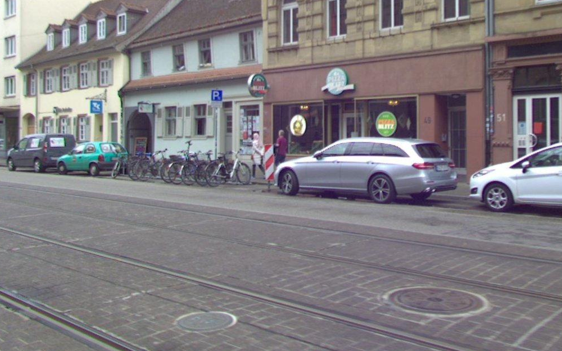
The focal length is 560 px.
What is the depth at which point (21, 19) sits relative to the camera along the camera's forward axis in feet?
127

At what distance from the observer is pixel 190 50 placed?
2645cm

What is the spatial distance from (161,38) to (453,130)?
1650 cm

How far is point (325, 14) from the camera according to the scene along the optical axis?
20306mm

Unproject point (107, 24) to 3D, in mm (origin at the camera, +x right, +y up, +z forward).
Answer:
(-10363, 8815, 33346)

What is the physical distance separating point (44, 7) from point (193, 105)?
2085 centimetres

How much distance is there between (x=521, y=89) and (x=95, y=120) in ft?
79.2

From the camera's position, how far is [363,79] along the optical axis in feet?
61.6

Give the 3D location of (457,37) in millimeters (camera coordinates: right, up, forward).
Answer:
(5375, 4068, 16576)

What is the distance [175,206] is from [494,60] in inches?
394

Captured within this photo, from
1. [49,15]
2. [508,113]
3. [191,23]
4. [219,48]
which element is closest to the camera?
[508,113]

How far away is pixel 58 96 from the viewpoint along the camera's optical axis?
35.1 meters

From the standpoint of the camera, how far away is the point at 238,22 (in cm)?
2403

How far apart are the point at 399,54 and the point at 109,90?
1860 cm

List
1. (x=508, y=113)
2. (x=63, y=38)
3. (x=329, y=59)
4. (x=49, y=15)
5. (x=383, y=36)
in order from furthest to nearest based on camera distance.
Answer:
(x=49, y=15) → (x=63, y=38) → (x=329, y=59) → (x=383, y=36) → (x=508, y=113)

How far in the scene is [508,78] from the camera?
50.9 feet

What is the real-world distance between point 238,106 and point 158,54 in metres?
7.13

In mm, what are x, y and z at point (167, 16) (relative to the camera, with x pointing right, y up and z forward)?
(-6523, 8883, 31771)

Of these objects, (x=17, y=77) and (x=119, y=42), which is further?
(x=17, y=77)

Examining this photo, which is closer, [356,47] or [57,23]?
[356,47]

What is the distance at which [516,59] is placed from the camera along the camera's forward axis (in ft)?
50.1

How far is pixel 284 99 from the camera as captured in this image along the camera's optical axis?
21391 mm

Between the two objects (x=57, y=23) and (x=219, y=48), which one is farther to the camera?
(x=57, y=23)
